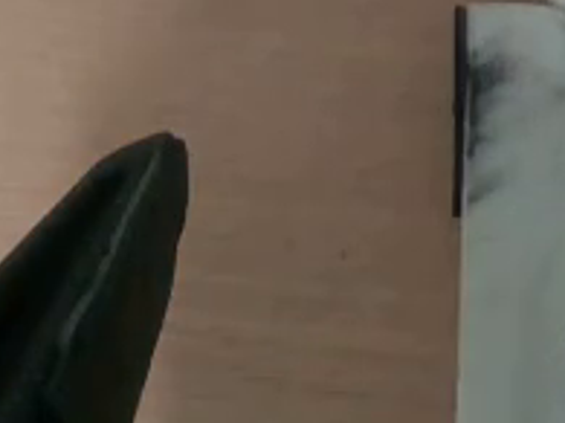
[INFO] point (27, 79) depth from viewpoint: 17.2cm
[INFO] range delta point (323, 172) minus point (540, 36): 2.9cm
[INFO] point (218, 59) camera range: 16.6cm
[INFO] range point (540, 36) to point (323, 172): 4.5cm
